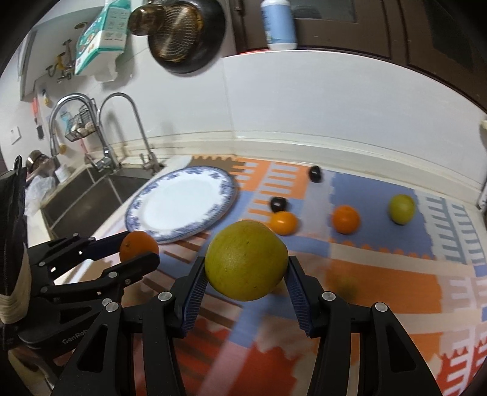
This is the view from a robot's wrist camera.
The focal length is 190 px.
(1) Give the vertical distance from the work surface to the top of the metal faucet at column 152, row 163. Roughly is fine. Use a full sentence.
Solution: The top of the metal faucet at column 152, row 163 is 21 centimetres above the work surface.
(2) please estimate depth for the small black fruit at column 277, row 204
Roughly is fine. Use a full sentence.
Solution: The picture puts the small black fruit at column 277, row 204 at a depth of 27 centimetres.
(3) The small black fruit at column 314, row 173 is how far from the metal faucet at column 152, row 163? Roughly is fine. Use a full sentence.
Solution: Taking depth into account, the metal faucet at column 152, row 163 and the small black fruit at column 314, row 173 are 41 centimetres apart.
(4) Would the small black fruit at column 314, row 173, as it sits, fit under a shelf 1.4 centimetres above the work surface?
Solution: No
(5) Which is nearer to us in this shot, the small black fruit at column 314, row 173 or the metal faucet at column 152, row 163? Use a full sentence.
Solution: Measured from the camera, the closer of the small black fruit at column 314, row 173 and the metal faucet at column 152, row 163 is the small black fruit.
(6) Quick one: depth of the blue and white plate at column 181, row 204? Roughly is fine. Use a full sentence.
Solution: Relative to the camera, the blue and white plate at column 181, row 204 sits at a depth of 33 centimetres.
